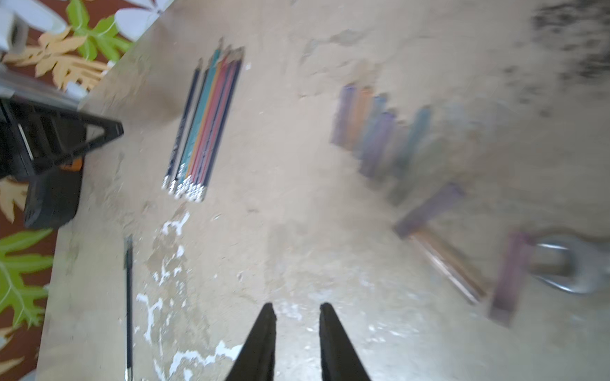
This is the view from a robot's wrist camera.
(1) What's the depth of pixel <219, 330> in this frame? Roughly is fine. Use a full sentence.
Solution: The distance from the camera to pixel <219, 330> is 25 cm.
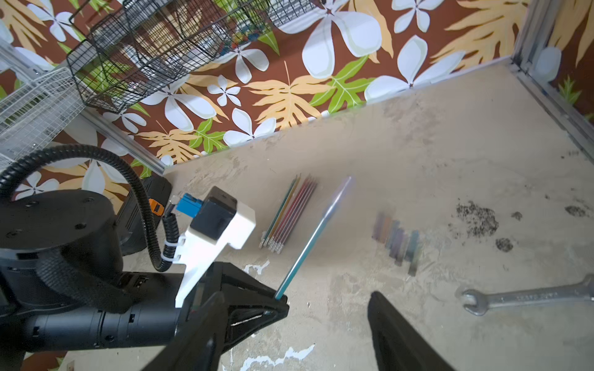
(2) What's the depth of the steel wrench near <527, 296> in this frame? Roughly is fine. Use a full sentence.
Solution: The distance from the camera to the steel wrench near <527, 296> is 26 cm.
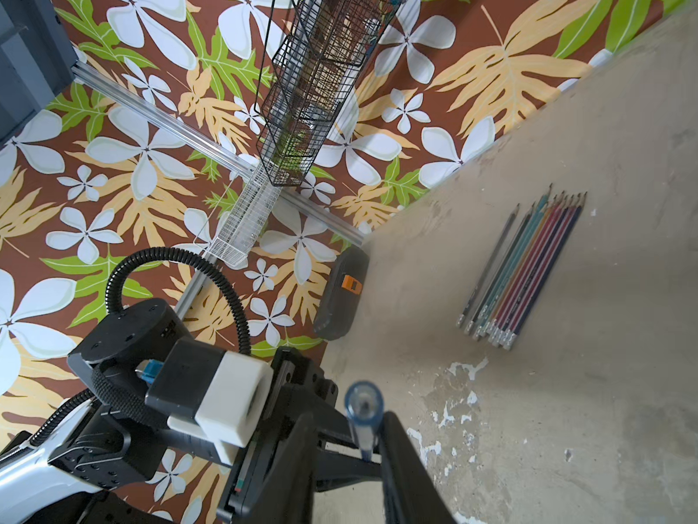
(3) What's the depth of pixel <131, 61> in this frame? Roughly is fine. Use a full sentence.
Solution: The distance from the camera to pixel <131, 61> is 73 cm.
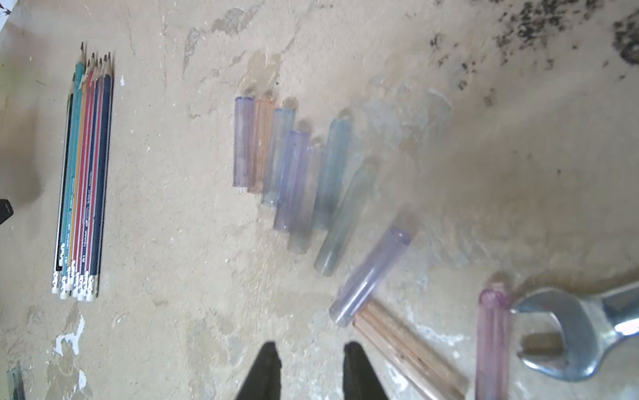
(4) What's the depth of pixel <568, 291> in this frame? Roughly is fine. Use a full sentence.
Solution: The distance from the camera to pixel <568, 291> is 12 cm.
